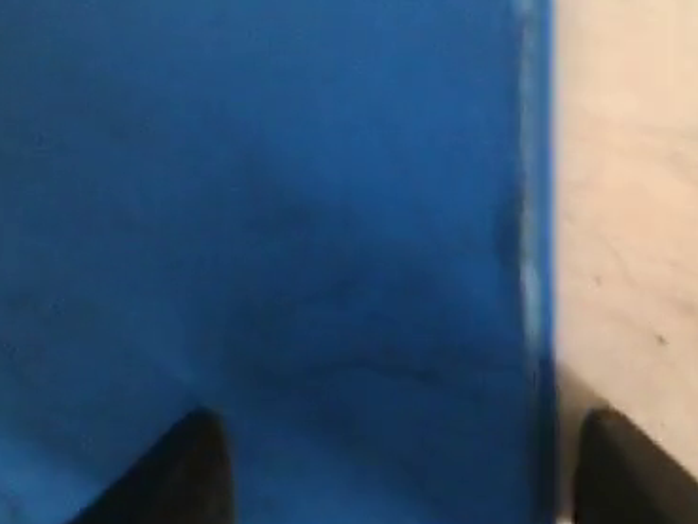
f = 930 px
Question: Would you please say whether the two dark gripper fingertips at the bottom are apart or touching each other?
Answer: The two dark fingertips are apart.

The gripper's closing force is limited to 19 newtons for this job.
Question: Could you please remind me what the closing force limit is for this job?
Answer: The closing force limit is 19 newtons.

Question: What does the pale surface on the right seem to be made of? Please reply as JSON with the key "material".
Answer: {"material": "wood"}

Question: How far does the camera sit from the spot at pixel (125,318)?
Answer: Roughly 12.4 cm

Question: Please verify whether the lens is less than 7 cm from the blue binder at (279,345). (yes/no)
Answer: No

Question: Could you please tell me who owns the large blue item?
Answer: I can't tell who owns the blue item from this photo.

